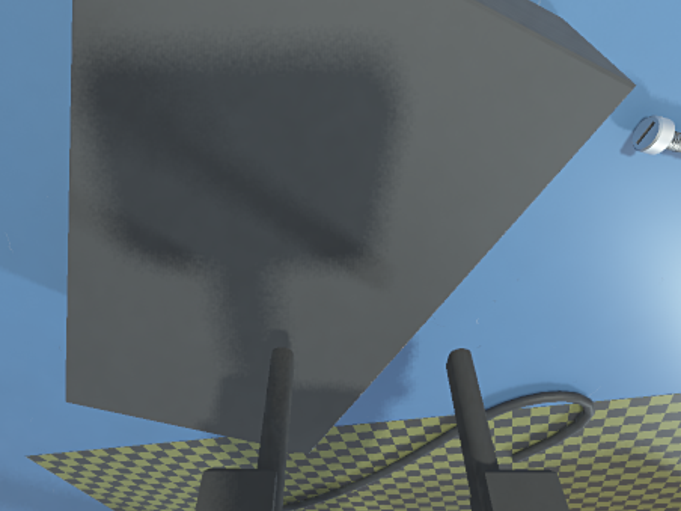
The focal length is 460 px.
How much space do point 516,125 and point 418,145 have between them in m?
0.02

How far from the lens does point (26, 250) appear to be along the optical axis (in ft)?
0.64

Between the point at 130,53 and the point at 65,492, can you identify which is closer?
the point at 130,53

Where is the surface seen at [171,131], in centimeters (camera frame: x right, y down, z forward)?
(-3.8, -2.8, 10.2)

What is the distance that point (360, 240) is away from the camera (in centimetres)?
12.2

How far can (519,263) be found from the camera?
19.1cm

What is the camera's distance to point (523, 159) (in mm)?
104

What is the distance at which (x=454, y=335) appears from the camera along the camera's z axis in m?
0.23

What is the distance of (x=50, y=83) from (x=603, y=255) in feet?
0.69

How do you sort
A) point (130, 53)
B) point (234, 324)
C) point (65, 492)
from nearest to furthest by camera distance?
point (130, 53), point (234, 324), point (65, 492)

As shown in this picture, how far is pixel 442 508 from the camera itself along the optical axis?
1.261 feet

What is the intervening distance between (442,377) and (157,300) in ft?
0.55

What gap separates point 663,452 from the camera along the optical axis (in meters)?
0.30

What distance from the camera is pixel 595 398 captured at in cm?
26.1

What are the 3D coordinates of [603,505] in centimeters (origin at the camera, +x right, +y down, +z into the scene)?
(21.4, 20.3, 36.9)

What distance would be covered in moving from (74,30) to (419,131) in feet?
0.23
